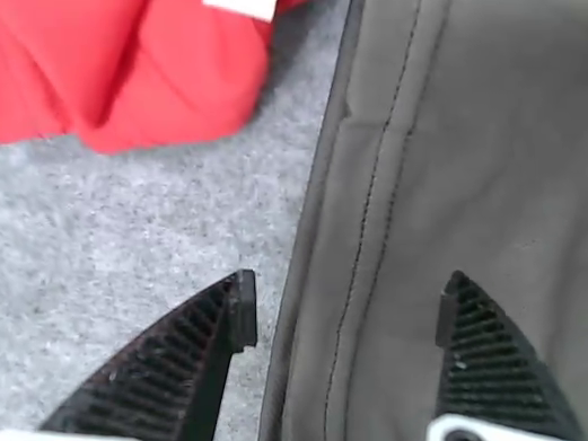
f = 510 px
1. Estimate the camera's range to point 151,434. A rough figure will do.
About 0.08 m from the camera.
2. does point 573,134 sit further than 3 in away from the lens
Yes.
